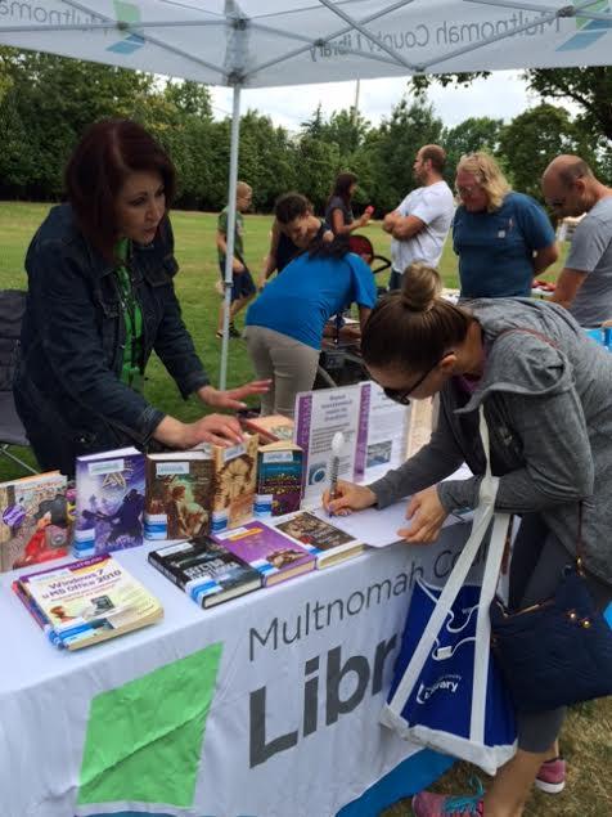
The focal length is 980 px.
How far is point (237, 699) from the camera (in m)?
1.90
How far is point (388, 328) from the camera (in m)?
1.86
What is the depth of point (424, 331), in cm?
184.6
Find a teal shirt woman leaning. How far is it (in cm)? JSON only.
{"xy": [304, 313], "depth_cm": 346.6}
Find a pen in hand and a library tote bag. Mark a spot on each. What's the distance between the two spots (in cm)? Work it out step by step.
Pen in hand: pixel (334, 466), depth ≈ 221.2 cm
Library tote bag: pixel (455, 654), depth ≈ 207.6 cm
Difference in the image plane ≈ 46.2 cm
Depth difference = 221.2 - 207.6 = 13.6 cm
Total distance = sqrt(difference in the image plane^2 + depth difference^2) = sqrt(46.2^2 + 13.6^2) = 48.2 cm
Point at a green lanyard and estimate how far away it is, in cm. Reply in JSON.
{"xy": [130, 322], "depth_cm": 223.2}
